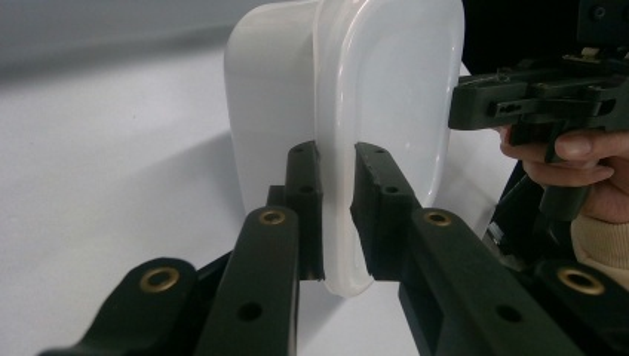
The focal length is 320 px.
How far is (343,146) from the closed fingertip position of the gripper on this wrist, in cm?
0.8

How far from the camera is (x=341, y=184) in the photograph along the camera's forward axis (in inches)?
4.44

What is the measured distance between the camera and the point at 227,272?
5.7cm

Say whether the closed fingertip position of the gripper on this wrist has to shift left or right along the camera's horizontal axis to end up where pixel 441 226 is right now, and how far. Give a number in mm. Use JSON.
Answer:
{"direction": "right", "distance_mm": 23}

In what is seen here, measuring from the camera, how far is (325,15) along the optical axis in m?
0.11

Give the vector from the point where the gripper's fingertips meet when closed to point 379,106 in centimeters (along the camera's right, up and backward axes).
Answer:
(2.3, 2.6, -3.1)

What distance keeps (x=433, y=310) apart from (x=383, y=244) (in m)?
0.02

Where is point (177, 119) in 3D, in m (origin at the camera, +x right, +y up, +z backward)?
(-0.075, 0.032, -0.175)

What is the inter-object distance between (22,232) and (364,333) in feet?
0.57

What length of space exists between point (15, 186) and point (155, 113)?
0.07 m

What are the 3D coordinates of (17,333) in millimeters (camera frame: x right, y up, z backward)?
(-102, -53, -110)

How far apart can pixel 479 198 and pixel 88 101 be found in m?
0.36

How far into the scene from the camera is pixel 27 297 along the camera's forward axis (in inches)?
4.51

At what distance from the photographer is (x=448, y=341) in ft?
0.17

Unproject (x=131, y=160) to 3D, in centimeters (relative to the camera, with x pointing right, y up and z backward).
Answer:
(-8.8, 0.8, -15.3)

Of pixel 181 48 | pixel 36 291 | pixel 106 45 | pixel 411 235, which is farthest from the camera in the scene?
pixel 181 48

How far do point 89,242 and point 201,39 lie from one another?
0.14m

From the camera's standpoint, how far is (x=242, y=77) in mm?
137

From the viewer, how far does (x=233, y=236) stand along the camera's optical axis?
0.17 m

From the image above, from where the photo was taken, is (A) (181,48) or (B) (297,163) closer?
(B) (297,163)

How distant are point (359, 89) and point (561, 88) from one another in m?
0.12

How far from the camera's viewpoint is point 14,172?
0.12m

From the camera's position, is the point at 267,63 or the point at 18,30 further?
the point at 18,30

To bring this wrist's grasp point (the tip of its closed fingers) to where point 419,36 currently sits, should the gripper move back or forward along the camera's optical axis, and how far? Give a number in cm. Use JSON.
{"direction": "forward", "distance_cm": 3.6}

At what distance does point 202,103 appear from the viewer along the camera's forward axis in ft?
0.62

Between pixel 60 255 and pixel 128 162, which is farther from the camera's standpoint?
pixel 128 162

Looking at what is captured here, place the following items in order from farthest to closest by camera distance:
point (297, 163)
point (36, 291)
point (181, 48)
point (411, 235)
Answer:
point (181, 48) → point (36, 291) → point (297, 163) → point (411, 235)
